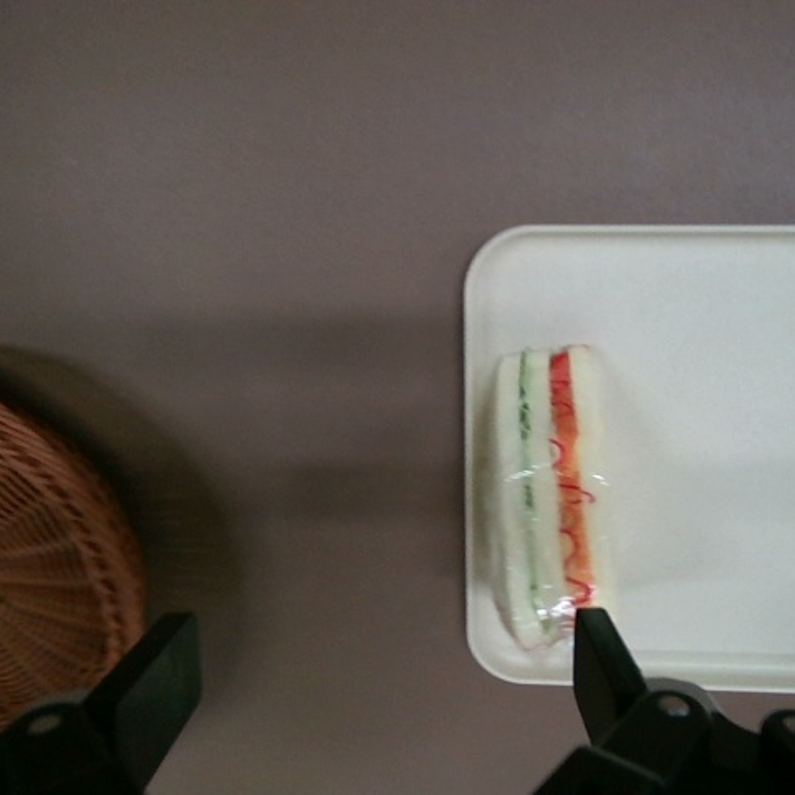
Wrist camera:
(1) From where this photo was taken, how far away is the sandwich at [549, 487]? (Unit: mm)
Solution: Approx. 300 mm
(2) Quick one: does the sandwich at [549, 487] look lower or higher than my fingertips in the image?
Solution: Higher
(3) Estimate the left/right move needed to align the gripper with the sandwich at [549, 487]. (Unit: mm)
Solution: Right by 50 mm
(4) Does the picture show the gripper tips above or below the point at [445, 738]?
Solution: Above
